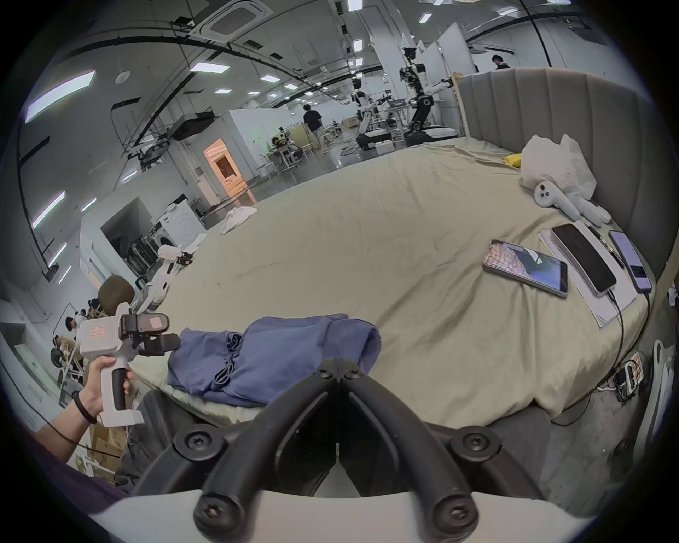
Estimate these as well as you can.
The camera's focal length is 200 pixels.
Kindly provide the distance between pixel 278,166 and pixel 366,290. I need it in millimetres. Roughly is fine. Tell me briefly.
Just about 6662 mm.
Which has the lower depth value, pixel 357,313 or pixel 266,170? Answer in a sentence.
Pretty sure it's pixel 357,313.
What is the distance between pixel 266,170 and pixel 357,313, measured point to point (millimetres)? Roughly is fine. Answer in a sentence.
The distance is about 7003 mm.
